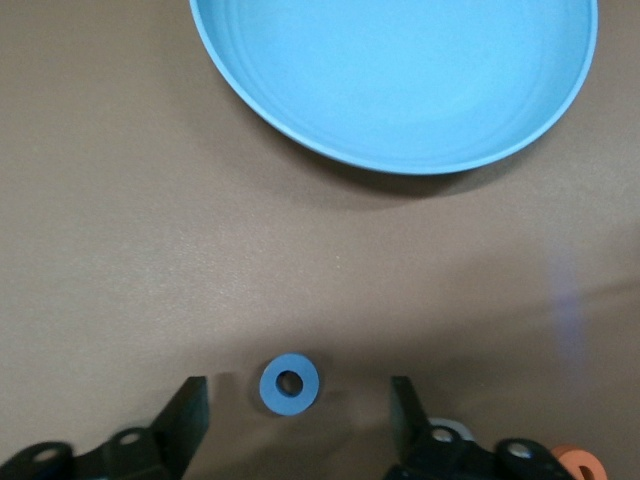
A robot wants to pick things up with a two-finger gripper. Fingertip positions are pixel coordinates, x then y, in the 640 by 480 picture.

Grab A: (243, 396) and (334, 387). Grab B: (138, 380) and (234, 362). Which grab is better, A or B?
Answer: A

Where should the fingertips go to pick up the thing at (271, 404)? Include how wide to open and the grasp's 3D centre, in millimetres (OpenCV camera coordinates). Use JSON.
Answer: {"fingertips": [[236, 390], [340, 376]], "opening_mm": 45, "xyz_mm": [-15, 60, 167]}

